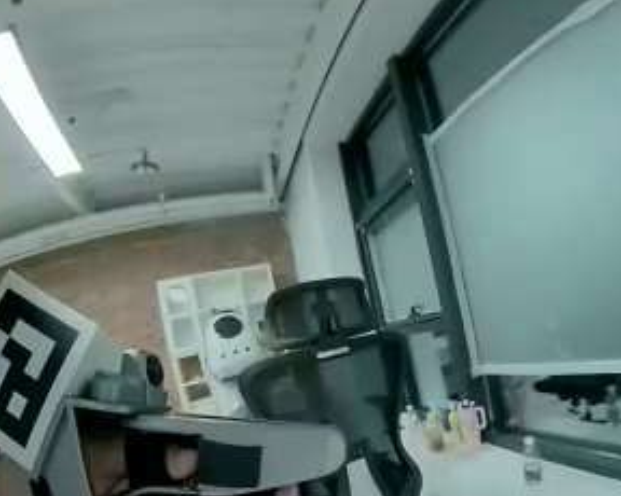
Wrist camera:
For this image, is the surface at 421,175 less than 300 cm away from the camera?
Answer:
yes
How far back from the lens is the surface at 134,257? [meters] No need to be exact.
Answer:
about 3.18 m
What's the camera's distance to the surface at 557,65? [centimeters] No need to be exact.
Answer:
about 92 cm
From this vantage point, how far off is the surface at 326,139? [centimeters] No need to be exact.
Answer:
about 269 cm
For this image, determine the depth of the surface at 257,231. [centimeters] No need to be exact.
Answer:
about 345 cm
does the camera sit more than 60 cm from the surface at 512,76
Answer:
yes
